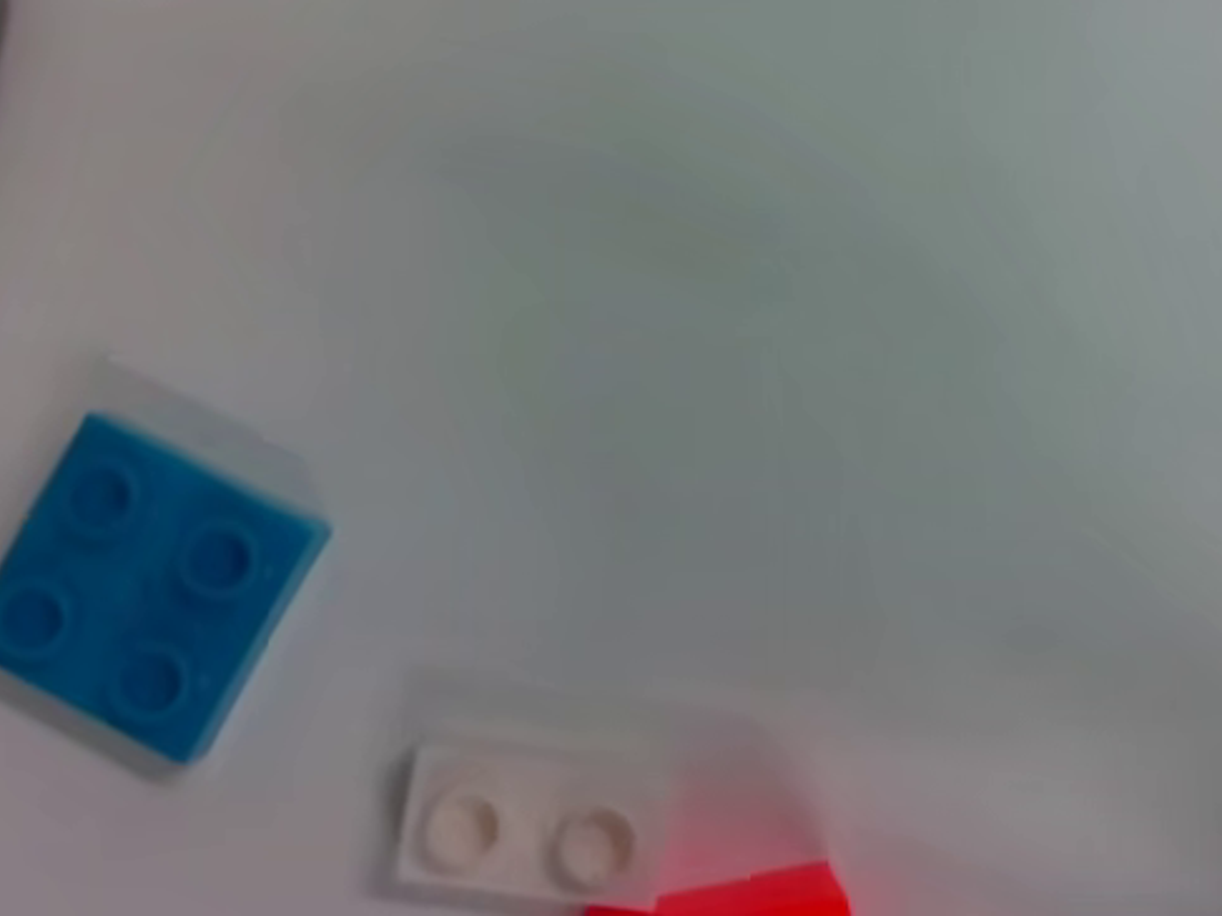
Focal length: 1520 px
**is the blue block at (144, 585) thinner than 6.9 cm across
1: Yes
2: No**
1: Yes

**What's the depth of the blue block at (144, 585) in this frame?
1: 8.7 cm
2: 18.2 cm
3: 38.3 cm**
2: 18.2 cm

